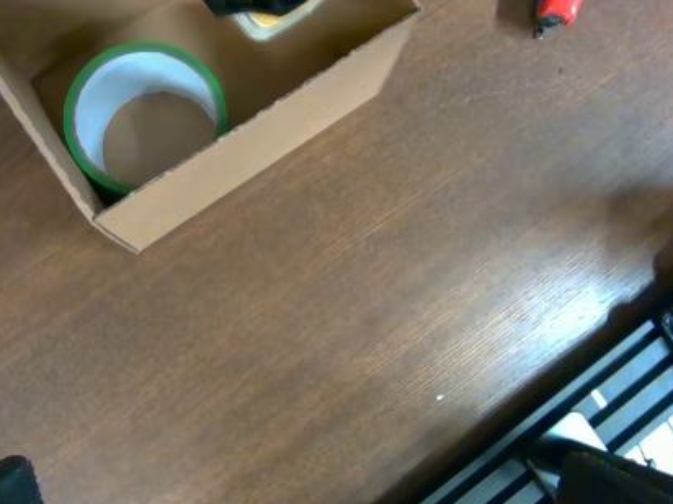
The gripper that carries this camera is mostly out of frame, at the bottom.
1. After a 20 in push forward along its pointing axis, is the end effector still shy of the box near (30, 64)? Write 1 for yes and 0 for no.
0
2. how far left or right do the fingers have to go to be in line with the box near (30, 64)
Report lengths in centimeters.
left by 17.0
